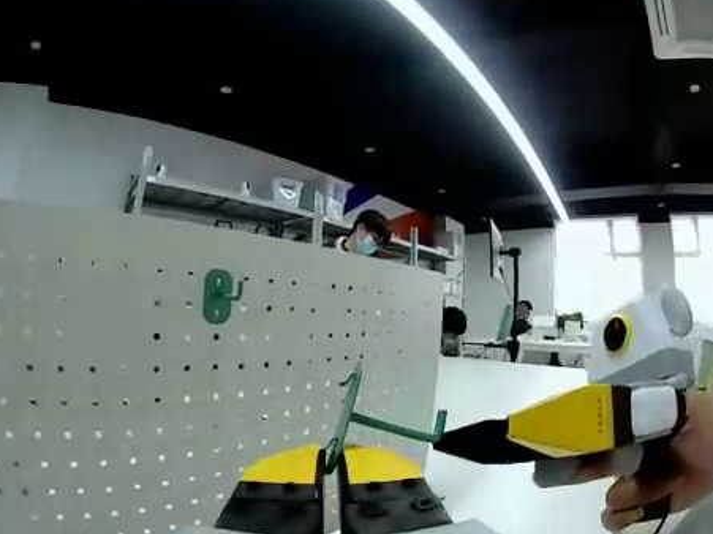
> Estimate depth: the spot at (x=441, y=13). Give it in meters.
About 1.686 m from the camera.
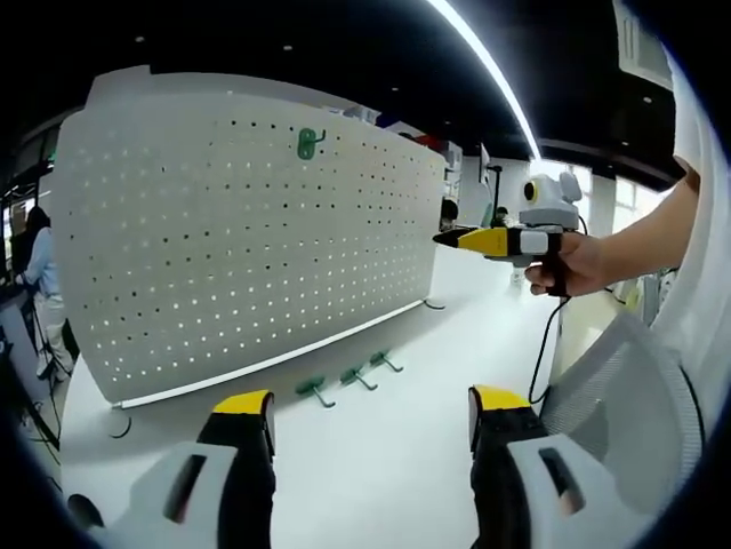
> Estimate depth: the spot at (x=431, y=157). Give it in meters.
About 0.475 m from the camera.
